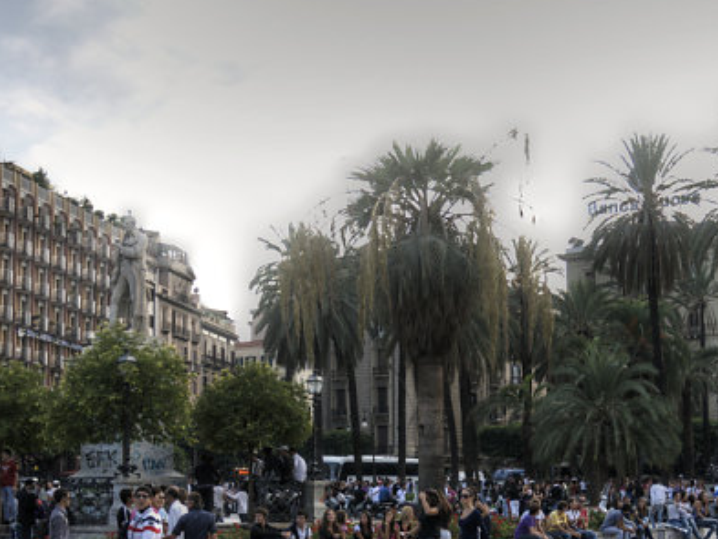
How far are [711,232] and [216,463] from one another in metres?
18.6

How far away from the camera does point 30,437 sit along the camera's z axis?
4121 centimetres

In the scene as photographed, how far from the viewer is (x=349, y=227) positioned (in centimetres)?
3303

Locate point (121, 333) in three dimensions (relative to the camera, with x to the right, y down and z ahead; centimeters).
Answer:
(-591, 164, 3339)

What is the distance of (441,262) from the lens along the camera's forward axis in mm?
30652

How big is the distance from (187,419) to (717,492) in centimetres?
1501

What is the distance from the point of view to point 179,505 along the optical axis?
15.9 metres

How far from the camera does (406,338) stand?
31.1m

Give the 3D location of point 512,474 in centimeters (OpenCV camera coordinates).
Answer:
(610, 813, 5164)

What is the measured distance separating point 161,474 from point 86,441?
2.97 m

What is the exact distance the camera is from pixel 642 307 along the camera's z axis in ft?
198

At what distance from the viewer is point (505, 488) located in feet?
135

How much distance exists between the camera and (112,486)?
2815 cm

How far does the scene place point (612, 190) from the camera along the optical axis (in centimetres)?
4788

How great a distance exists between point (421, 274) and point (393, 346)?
13.6ft

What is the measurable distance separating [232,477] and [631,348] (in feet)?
92.1

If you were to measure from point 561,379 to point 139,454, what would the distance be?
84.9 ft

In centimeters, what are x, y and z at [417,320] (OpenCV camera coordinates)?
(138, 122, 3092)
